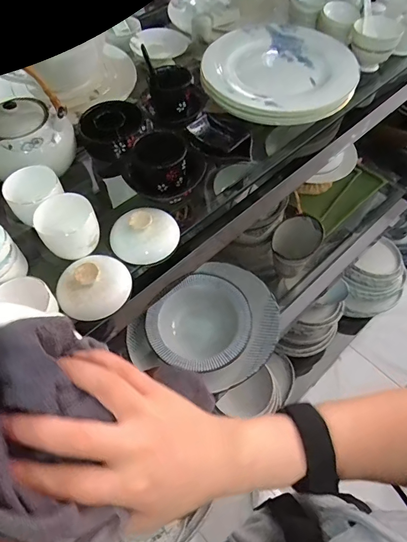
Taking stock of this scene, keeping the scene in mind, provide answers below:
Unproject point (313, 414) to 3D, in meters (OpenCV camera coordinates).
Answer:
(0.083, 0.108, 0.294)

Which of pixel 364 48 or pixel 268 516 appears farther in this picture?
pixel 364 48

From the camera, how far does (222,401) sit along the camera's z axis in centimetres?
96.5

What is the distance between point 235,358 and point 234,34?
613 millimetres

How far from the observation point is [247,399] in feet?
3.240

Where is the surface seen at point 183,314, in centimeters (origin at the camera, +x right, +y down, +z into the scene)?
(-4.1, 8.8, 79.4)

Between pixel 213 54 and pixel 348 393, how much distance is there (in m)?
1.186

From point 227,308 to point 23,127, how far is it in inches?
19.11

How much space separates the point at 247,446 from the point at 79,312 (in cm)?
28.9

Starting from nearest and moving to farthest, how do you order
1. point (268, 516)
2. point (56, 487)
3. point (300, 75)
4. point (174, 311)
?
point (56, 487), point (268, 516), point (300, 75), point (174, 311)

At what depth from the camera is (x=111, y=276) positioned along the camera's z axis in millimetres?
489

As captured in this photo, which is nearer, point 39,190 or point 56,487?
point 56,487

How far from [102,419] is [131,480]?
3.9 centimetres

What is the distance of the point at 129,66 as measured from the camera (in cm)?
73.1

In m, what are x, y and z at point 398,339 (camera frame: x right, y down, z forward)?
(0.717, 0.253, 1.439)

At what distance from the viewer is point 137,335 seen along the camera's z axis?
793mm

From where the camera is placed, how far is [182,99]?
628 millimetres

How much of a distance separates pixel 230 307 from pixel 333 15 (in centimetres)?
58.9

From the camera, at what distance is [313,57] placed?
2.313 ft

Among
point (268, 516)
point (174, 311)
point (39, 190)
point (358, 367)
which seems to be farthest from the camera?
point (358, 367)

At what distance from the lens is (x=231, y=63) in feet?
2.274

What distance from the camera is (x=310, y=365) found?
1.411m

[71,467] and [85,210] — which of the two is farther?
[85,210]
